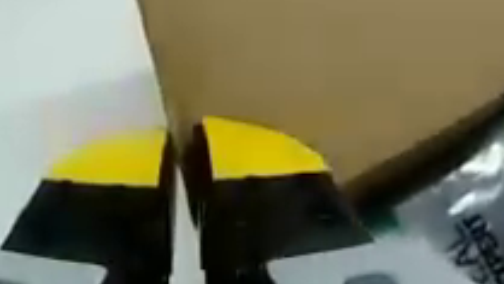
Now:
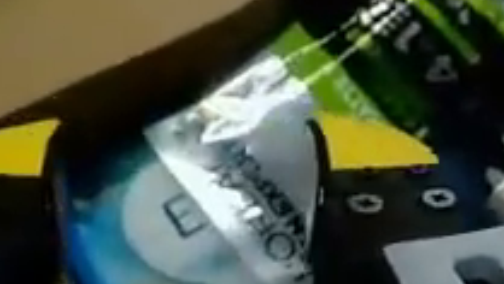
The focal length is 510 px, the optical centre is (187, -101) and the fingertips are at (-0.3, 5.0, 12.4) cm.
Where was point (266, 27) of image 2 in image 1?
out of view
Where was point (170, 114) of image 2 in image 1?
[422, 189]
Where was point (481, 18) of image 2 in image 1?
out of view
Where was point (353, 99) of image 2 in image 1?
out of view
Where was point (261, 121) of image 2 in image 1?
[502, 195]
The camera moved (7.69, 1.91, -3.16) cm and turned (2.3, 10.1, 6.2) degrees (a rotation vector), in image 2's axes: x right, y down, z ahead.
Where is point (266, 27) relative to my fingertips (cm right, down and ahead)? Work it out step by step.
In image 1: out of view, so can't triangulate
Depth by eye ~ 21.2 cm
Right of the camera ~ 3.4 cm
Down from the camera ~ 5.5 cm
From the fingertips = (right, down, depth) - fingertips = (3.4, 5.5, 21.2) - (-0.3, 5.0, 12.4) = (3.7, 0.5, 8.8) cm
Between the fingers? no
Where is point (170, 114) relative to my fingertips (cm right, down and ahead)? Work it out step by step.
In image 1: (422, 189)
Lens distortion: too large to triangulate
Depth by eye ~ 19.4 cm
Right of the camera ~ -0.7 cm
Down from the camera ~ 8.8 cm
From the fingertips = (right, down, depth) - fingertips = (-0.7, 8.8, 19.4) - (-0.3, 5.0, 12.4) = (-0.4, 3.8, 7.0) cm
Between the fingers? no
